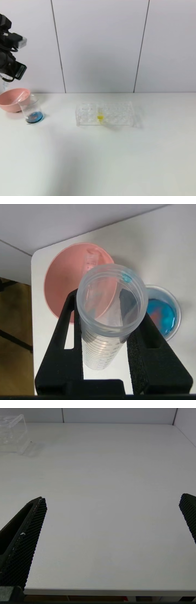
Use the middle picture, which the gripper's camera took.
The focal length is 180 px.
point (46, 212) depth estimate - 319 mm
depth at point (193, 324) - 307 mm
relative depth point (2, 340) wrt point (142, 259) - 1200 mm
